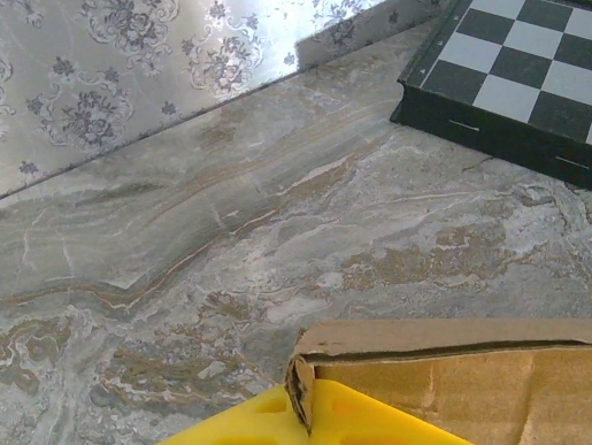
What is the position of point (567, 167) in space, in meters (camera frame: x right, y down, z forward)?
(0.197, -0.040, 0.325)

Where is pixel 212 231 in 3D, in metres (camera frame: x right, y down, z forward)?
(-0.060, 0.007, 0.323)

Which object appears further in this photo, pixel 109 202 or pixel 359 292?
pixel 109 202

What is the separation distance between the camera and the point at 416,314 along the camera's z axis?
28.2 cm

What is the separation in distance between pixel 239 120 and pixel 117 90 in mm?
97

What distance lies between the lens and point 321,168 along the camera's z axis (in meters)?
0.35

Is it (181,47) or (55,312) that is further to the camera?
(181,47)

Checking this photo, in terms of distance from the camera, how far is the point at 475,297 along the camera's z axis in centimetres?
28.7

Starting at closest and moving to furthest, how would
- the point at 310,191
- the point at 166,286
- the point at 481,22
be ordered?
the point at 166,286
the point at 310,191
the point at 481,22

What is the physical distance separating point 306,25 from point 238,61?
2.62 inches

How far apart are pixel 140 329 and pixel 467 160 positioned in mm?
268

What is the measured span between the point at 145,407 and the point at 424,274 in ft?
0.63

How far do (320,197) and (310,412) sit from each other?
10.53 inches

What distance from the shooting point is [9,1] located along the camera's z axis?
265mm

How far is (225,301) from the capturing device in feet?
0.96

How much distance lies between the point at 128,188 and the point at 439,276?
238 mm

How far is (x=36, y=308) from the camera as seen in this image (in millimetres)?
293

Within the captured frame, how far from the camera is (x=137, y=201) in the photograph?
0.34 metres

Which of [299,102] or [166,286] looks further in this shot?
[299,102]

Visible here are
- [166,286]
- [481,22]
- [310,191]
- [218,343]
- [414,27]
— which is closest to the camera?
[218,343]

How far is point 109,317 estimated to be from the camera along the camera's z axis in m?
0.29

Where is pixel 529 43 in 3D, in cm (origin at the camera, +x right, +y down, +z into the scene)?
(19.0, -14.6, 36.7)

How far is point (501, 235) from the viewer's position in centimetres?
31.3
